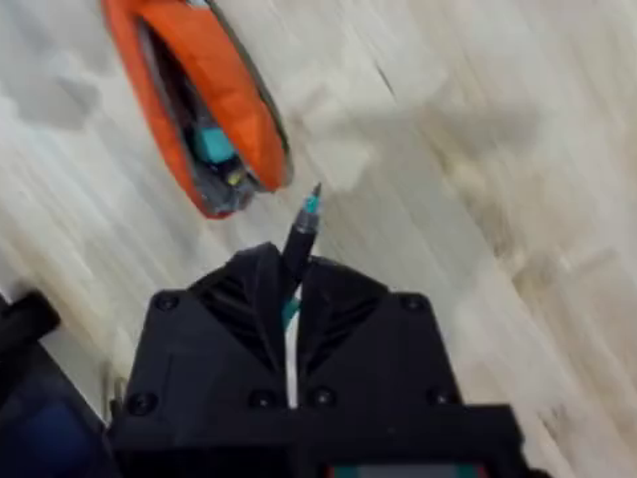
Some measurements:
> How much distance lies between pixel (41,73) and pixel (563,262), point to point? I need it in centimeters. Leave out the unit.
51.3
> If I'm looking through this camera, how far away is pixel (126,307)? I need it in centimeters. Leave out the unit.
49.5
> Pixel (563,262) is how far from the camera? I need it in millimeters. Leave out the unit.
460
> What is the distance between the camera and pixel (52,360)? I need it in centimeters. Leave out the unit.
52.4
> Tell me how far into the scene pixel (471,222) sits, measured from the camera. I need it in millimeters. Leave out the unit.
454
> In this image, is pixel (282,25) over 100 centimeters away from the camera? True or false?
false
